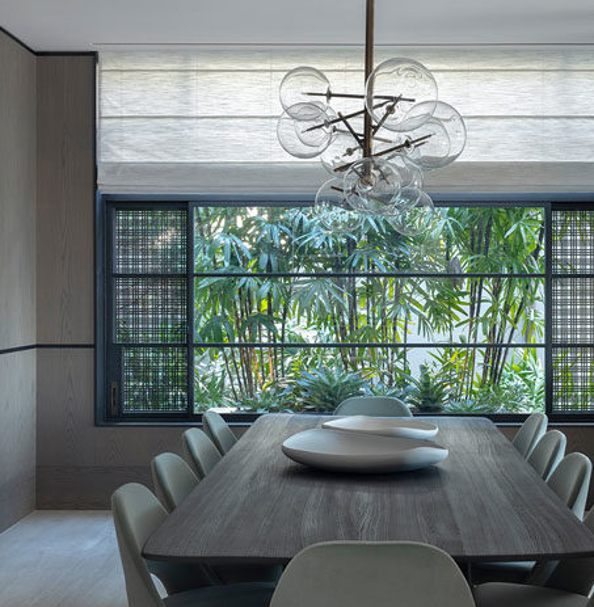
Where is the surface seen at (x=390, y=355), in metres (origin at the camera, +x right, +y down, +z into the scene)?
(0.58, 0.33, 6.53)

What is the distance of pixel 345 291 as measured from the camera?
21.7 ft

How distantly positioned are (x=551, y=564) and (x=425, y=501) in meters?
0.54

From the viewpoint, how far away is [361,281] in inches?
261

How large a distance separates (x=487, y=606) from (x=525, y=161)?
3772mm

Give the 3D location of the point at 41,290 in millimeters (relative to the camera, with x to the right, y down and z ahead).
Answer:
(-1511, -74, 6386)

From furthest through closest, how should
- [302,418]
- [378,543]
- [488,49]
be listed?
1. [488,49]
2. [302,418]
3. [378,543]

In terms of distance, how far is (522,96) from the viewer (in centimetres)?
615

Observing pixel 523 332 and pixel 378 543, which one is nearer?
pixel 378 543

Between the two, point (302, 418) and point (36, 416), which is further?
point (36, 416)

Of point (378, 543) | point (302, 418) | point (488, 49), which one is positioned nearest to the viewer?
point (378, 543)

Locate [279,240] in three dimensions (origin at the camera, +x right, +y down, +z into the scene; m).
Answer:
(-0.10, -0.40, 6.69)

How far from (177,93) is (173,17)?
0.75 meters

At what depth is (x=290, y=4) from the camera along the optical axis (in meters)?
5.34

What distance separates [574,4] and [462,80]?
1.04 metres

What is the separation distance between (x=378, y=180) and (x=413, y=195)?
175mm

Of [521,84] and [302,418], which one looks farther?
[521,84]

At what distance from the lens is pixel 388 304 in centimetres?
663

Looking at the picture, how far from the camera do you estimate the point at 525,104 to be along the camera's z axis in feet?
20.2

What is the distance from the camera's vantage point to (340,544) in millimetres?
2183

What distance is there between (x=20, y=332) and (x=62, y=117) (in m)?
1.31

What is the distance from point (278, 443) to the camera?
4221 mm

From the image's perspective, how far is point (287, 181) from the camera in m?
6.26
